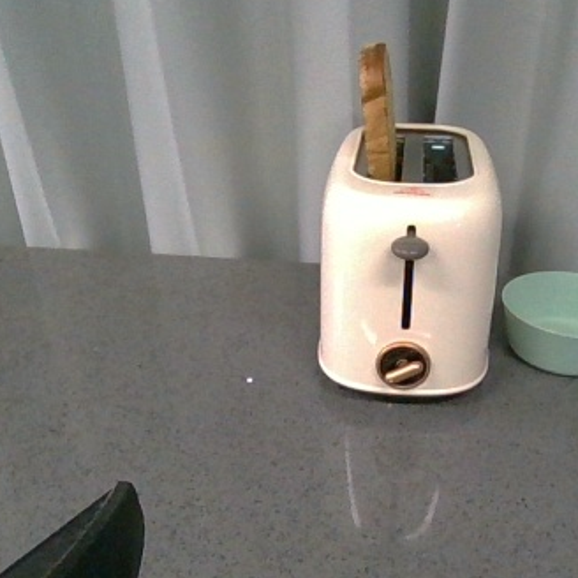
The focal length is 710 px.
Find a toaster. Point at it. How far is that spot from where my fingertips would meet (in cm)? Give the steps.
Where the fingertips would meet: pixel (415, 512), depth ≈ 10.2 cm
Toaster: pixel (411, 244), depth ≈ 45.1 cm
Ahead = object depth − fingertip depth = 45.1 − 10.2 = 34.9 cm
Right of the fingertips ≈ 2.8 cm
Down from the fingertips ≈ -9.8 cm
Total distance = √(ahead² + right² + down²) = √(34.9² + 2.8² + (-9.8)²) = 36.4 cm
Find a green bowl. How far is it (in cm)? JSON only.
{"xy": [575, 309], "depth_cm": 64.9}
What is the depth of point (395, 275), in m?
0.477
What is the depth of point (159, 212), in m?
0.762
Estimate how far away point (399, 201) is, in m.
0.466
